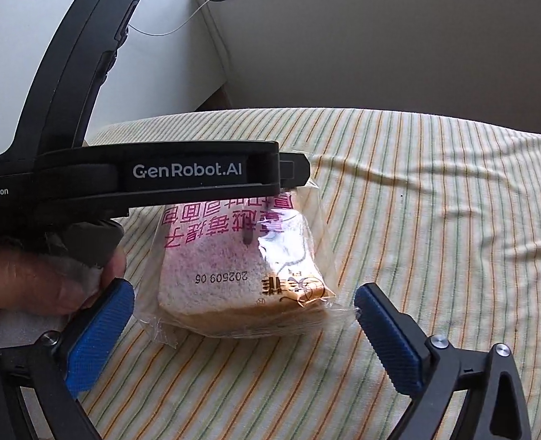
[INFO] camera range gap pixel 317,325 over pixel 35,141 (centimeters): 5.6
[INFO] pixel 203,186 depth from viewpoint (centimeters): 8.3
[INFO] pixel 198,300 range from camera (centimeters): 10.9
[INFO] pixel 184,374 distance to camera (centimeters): 11.7
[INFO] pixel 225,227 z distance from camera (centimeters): 12.7
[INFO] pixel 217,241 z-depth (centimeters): 12.3
